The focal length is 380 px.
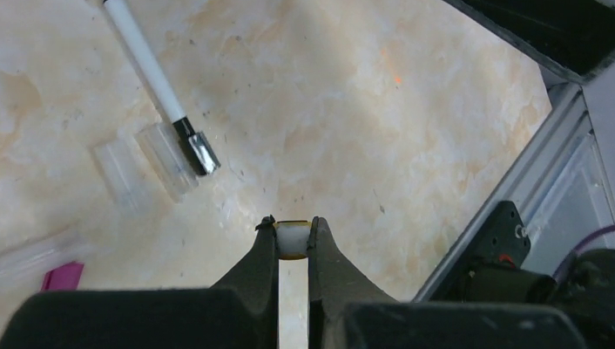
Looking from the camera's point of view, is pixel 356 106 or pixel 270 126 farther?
pixel 356 106

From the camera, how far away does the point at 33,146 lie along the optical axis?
173mm

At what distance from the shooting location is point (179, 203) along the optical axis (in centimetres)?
21.1

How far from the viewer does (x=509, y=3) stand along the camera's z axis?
12.1 cm

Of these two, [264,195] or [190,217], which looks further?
[264,195]

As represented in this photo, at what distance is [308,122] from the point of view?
0.849 feet

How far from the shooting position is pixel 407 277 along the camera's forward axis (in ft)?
1.038

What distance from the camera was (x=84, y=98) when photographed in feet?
0.603

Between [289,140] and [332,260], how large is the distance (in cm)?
16.0

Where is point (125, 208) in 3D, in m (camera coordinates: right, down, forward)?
(-0.096, 0.018, 0.195)

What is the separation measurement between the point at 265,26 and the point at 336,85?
0.065 m

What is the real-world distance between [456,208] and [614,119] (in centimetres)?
30.0

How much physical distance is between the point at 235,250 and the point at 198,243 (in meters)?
0.024

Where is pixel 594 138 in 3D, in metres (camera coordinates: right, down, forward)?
(0.383, -0.048, 0.507)

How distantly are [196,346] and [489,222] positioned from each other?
1.279 feet

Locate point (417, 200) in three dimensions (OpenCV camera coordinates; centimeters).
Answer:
(9.3, 2.2, 32.2)

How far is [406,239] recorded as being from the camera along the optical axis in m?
0.316

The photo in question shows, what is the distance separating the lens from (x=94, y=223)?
187 mm

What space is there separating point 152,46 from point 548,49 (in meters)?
0.182

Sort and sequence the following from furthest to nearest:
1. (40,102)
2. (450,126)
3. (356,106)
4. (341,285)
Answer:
(450,126)
(356,106)
(40,102)
(341,285)

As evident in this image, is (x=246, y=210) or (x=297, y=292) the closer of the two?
(x=297, y=292)

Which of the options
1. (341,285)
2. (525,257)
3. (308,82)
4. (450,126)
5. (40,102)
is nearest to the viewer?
(341,285)

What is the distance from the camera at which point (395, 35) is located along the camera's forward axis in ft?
0.995
